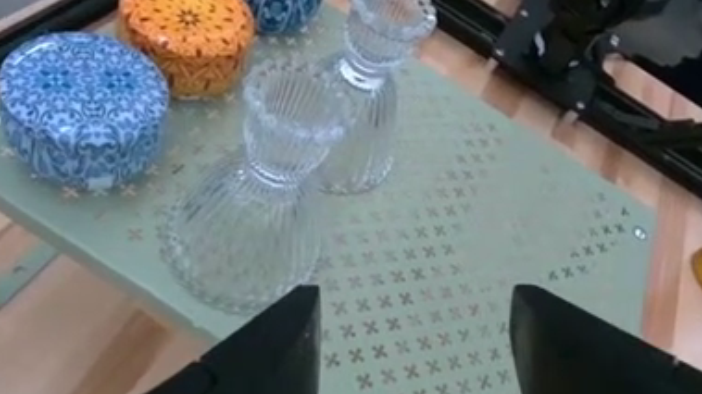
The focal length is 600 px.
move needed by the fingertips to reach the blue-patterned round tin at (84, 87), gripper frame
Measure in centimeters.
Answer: left by 12.0 centimeters, up by 2.2 centimeters and forward by 13.8 centimeters
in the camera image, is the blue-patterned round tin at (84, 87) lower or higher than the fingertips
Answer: higher
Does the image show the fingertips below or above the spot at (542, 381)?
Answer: above
